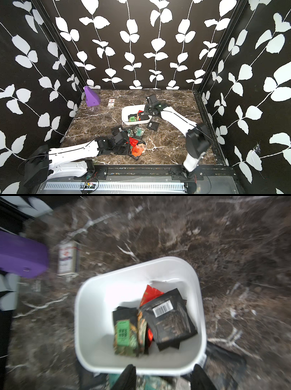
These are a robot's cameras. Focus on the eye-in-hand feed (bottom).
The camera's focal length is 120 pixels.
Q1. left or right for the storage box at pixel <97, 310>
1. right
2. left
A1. 2.

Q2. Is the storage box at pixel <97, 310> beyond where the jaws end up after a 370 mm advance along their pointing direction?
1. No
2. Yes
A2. 1.

